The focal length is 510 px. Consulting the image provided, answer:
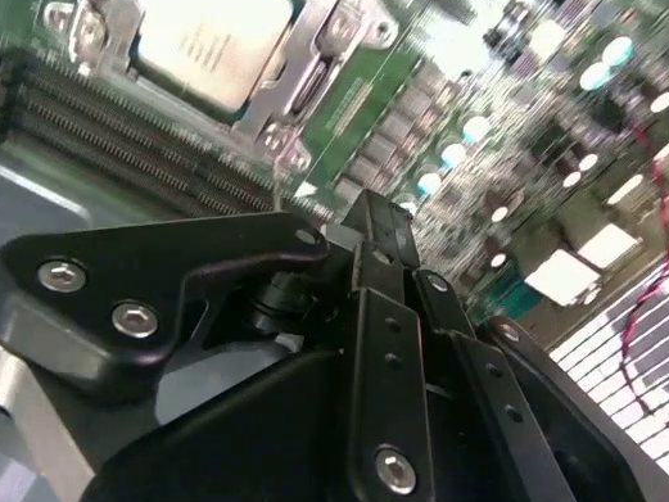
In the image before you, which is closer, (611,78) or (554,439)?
(554,439)

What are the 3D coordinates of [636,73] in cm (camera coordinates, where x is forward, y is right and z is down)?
(17.1, 10.4, -6.1)

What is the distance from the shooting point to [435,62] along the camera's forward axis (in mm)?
173

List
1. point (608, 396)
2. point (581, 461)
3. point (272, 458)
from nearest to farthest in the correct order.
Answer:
point (272, 458)
point (581, 461)
point (608, 396)

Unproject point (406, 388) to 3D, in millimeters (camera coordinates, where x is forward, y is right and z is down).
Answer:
(79, 11, 21)

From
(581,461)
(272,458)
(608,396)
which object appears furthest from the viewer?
(608,396)

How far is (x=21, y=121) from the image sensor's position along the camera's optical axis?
0.625ft

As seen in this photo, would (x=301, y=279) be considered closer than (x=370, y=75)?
Yes

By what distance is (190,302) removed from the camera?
9.4 cm

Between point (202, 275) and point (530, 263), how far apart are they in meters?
0.141

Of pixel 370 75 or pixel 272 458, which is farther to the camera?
pixel 370 75

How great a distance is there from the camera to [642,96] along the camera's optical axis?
17.1 centimetres

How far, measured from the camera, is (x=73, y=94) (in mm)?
186

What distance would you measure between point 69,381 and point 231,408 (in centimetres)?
2.2

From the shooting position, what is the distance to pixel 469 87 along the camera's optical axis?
178 millimetres

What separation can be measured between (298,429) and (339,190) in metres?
0.134

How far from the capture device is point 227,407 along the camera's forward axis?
2.80 inches

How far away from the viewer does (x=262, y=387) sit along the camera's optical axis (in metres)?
0.077

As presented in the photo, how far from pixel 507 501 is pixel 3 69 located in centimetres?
19.3

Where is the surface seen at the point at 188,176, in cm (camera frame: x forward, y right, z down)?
(20.3, -5.8, -3.0)

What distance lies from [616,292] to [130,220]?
0.638 feet

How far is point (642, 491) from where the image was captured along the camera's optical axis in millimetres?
83

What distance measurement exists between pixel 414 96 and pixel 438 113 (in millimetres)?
14
